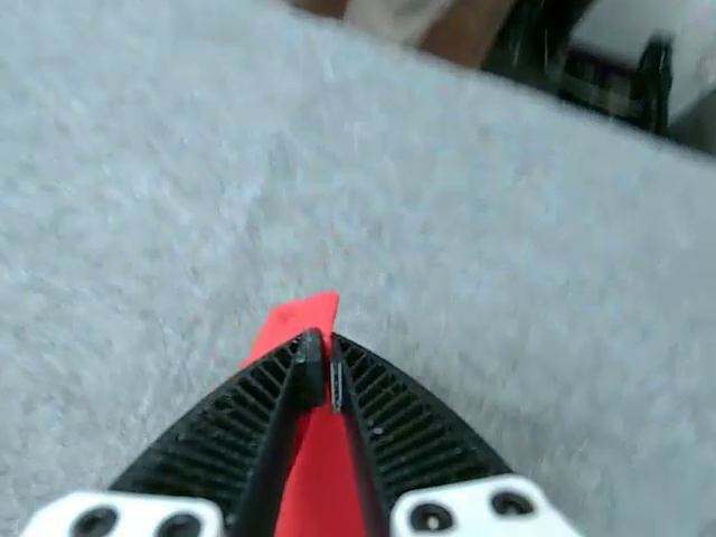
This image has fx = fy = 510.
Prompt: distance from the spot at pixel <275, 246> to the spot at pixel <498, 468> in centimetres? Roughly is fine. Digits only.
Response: 28

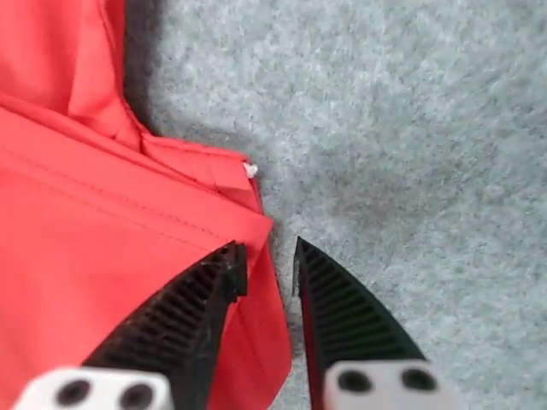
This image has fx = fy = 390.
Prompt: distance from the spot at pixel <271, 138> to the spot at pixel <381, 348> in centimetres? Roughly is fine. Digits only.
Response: 7

